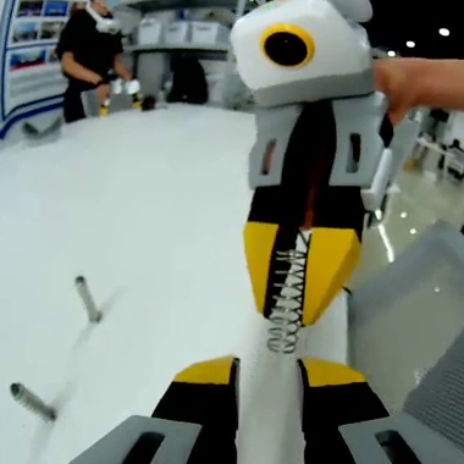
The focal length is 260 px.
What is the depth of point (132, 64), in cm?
222.9
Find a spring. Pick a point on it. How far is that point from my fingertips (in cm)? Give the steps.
Where the fingertips would meet: pixel (270, 357), depth ≈ 11.6 cm
Spring: pixel (290, 282), depth ≈ 12.8 cm
Forward = object depth − fingertip depth = 12.8 − 11.6 = 1.2 cm
Right of the fingertips ≈ 1.0 cm
Down from the fingertips ≈ -3.5 cm
Distance = √(forward² + right² + down²) = √(1.2² + 1.0² + (-3.5)²) = 3.8 cm
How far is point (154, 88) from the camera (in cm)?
272.2
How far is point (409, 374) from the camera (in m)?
0.20
